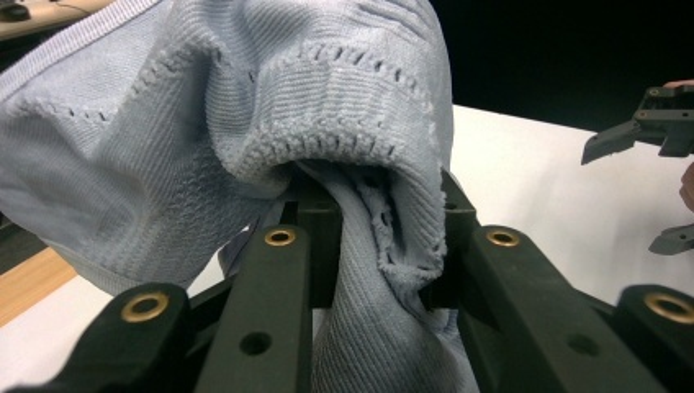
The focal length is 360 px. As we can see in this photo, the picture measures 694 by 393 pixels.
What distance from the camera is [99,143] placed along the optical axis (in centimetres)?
10.0

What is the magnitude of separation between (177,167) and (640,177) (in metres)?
0.495

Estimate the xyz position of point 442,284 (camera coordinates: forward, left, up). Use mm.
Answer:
(87, -23, -21)

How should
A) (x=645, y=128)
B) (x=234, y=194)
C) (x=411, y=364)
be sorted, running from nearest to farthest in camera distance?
1. (x=411, y=364)
2. (x=234, y=194)
3. (x=645, y=128)

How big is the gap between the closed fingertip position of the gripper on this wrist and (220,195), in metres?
0.044

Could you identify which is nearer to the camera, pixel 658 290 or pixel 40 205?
pixel 658 290

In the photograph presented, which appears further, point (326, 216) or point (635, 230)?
point (635, 230)

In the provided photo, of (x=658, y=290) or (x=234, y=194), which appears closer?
(x=658, y=290)

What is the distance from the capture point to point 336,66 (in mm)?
76

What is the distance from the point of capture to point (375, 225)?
0.280 feet

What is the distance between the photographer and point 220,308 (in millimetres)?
74

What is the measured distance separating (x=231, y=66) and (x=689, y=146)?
323 mm

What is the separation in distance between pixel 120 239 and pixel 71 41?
0.224 ft

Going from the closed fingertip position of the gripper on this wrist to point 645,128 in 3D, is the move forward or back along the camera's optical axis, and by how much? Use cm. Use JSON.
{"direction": "forward", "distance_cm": 15.4}

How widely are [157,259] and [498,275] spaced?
0.335 feet

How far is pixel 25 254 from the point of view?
4.263 ft

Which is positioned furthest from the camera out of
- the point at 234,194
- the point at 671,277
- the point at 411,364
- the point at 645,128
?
the point at 671,277

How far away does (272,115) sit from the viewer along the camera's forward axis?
0.078 metres

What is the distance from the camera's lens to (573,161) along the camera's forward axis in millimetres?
436

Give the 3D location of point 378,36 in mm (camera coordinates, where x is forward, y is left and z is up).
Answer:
(81, -7, 36)

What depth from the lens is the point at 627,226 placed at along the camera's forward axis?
1.151ft

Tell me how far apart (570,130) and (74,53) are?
54.9 centimetres

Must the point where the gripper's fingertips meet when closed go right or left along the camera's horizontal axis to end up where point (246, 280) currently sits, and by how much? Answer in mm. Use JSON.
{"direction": "left", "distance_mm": 23}

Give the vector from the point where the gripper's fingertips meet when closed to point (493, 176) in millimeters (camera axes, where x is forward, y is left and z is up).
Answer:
(313, -169, 20)

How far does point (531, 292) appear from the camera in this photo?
0.061 m

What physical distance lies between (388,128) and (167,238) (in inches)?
3.08

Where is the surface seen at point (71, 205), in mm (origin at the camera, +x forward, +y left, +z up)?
(119, 94, -3)
